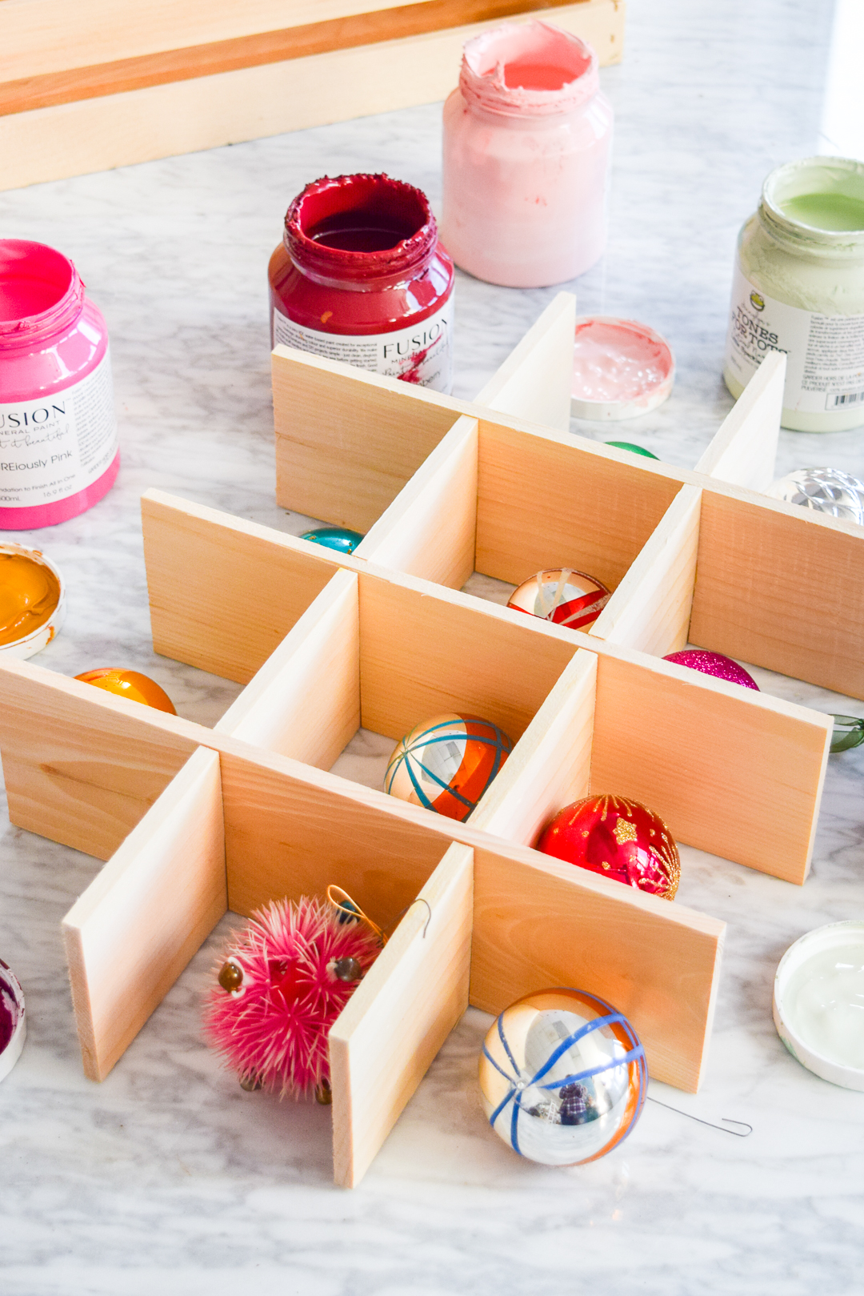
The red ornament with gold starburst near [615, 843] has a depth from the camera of 826 millimeters.
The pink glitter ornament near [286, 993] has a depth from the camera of 801 millimeters.
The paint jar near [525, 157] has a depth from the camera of 1091 millimeters.
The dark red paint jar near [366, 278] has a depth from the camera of 986 millimeters.
